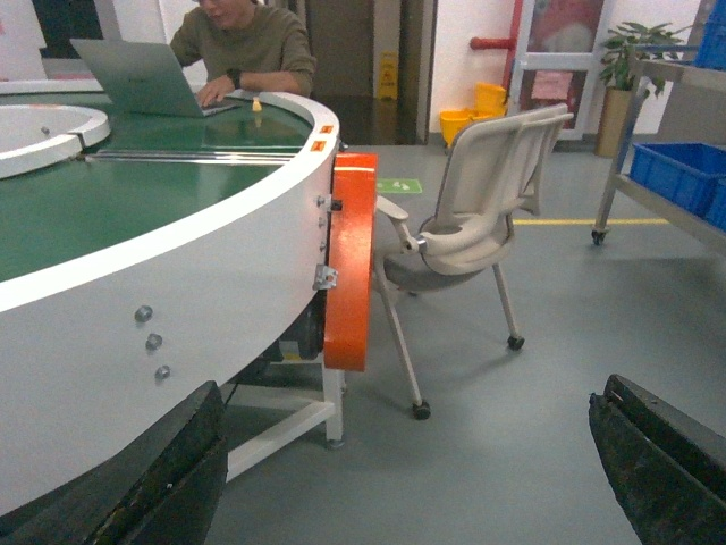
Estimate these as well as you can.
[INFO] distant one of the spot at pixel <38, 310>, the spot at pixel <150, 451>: the spot at pixel <38, 310>
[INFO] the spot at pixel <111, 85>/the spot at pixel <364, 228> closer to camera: the spot at pixel <364, 228>
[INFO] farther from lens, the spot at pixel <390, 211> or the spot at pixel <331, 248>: the spot at pixel <390, 211>
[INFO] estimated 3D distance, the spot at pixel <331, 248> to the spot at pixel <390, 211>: 30.6 cm
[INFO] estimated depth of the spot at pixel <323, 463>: 126.2 cm
